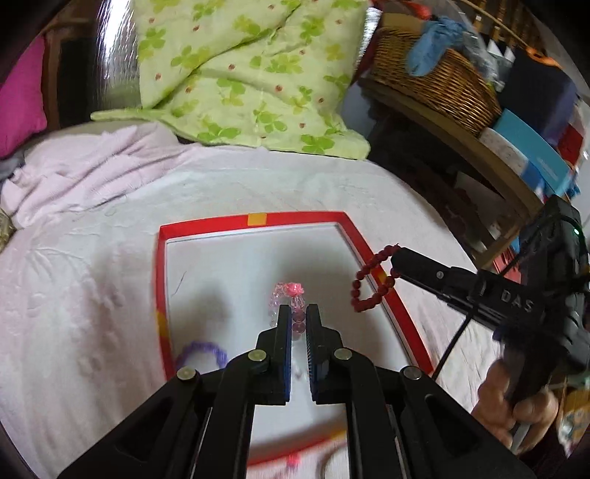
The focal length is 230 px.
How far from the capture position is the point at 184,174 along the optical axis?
1.215 ft

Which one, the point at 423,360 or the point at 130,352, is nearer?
the point at 130,352

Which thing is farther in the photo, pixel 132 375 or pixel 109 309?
pixel 109 309

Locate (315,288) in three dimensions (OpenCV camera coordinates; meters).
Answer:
(0.024, 0.043, 0.269)

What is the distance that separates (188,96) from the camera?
497mm

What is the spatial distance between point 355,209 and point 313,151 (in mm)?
223

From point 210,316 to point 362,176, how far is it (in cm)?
48.9

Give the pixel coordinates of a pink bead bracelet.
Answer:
[291,291]

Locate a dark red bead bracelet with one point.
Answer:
(369, 284)

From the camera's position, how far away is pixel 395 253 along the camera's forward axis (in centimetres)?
15.3

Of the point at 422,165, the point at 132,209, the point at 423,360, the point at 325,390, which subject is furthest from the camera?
the point at 422,165

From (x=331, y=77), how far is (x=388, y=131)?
43.1 cm

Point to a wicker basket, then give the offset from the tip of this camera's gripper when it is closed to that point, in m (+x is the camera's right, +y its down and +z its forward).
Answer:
(443,85), offset (0.411, -0.501, 0.263)

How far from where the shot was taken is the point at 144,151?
0.32 meters

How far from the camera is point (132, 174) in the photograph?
1.025 feet

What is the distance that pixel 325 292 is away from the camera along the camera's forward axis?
0.885 ft

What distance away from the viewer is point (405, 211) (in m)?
0.48

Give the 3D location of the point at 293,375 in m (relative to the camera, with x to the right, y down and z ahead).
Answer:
(-0.001, 0.118, 0.197)

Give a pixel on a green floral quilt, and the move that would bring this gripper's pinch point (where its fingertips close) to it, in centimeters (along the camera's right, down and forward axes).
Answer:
(251, 74), offset (-12.8, -56.1, 37.4)

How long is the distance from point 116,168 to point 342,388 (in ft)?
1.43

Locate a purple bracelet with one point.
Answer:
(203,356)

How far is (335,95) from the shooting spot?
0.65 meters
